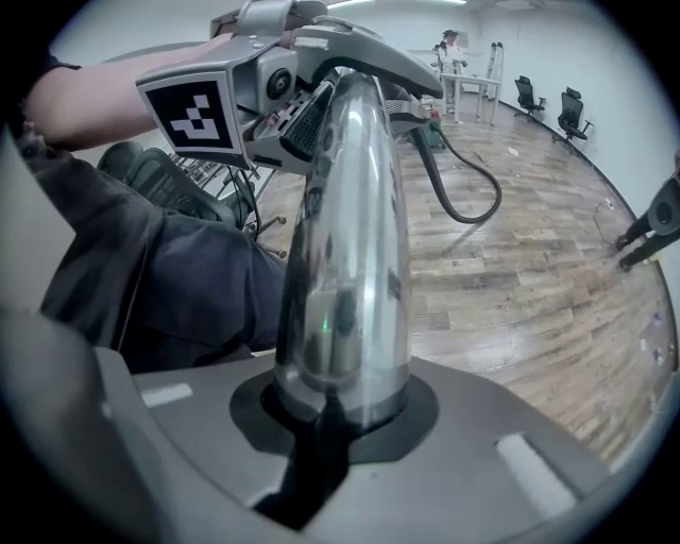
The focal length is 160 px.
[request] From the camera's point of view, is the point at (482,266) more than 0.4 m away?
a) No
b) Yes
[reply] b
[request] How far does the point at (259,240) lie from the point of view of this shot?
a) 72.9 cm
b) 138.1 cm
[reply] b
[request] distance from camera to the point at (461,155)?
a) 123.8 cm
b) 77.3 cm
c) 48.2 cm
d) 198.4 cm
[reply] a
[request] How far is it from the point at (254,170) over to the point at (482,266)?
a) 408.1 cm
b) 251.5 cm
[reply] b
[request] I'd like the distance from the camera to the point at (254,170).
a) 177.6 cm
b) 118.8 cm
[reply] a
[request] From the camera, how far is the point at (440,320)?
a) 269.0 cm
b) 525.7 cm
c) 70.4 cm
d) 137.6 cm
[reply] c
